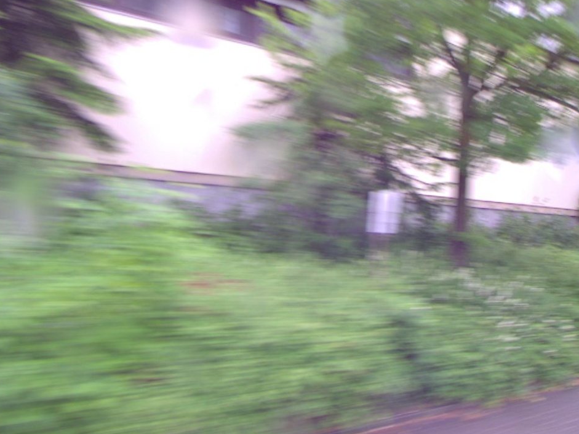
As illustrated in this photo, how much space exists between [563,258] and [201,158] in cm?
618

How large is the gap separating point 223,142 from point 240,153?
34 centimetres

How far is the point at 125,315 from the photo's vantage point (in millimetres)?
4342

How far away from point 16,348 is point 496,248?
335 inches

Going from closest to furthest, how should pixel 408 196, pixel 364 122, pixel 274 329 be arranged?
1. pixel 274 329
2. pixel 364 122
3. pixel 408 196

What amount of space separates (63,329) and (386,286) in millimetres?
2753

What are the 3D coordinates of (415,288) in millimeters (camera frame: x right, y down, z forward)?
(1337, 728, 6363)

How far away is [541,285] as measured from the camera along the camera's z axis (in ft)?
24.4

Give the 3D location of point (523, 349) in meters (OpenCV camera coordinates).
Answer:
(2.39, 1.30, 6.03)

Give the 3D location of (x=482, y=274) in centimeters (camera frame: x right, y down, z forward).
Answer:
(240, 69, 743)

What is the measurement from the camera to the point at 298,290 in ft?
17.4

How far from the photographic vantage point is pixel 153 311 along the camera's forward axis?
4285 mm

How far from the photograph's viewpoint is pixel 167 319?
4.24 metres

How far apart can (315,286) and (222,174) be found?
18.6 feet

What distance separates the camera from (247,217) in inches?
380

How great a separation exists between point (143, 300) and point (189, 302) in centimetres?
37

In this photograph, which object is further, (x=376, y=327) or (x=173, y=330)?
(x=376, y=327)

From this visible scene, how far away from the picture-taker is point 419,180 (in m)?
13.0

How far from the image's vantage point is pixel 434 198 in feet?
35.5

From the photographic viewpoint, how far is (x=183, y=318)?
4522mm

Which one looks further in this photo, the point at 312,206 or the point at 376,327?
the point at 312,206

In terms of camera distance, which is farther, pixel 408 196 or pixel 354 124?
pixel 408 196

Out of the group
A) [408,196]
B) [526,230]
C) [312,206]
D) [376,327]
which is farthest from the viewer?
[526,230]
